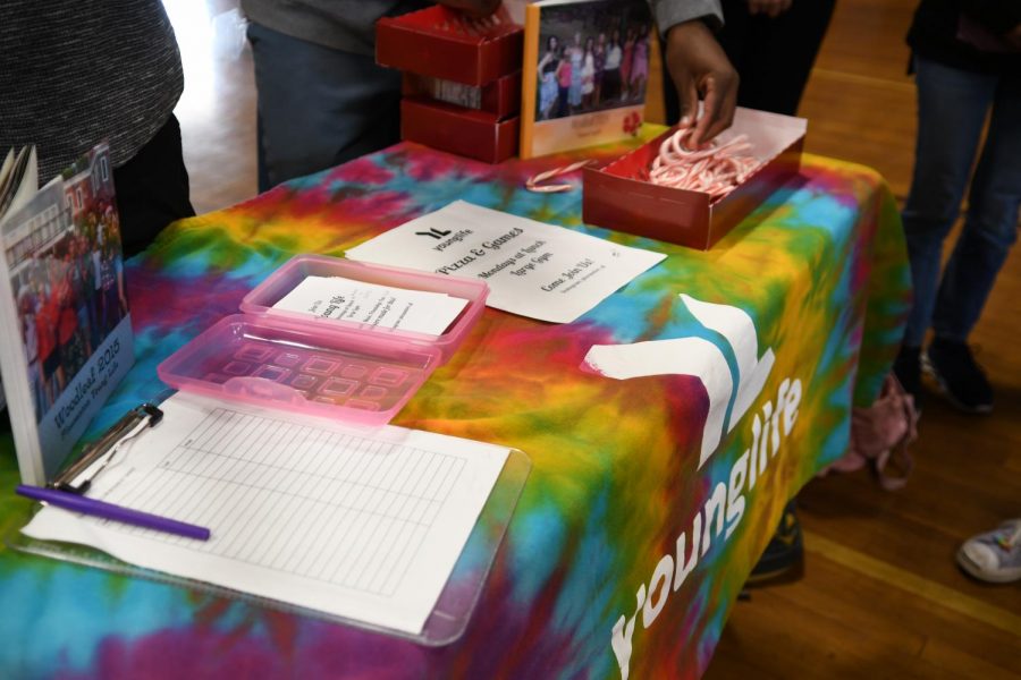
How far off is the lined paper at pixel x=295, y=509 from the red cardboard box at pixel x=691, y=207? 481 mm
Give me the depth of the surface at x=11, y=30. 953 mm
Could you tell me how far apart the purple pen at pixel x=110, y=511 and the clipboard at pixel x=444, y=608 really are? 199 mm
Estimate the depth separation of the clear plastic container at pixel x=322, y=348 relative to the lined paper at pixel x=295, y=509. 165 mm
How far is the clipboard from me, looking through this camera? 766 mm
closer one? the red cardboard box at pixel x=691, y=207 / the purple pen The purple pen
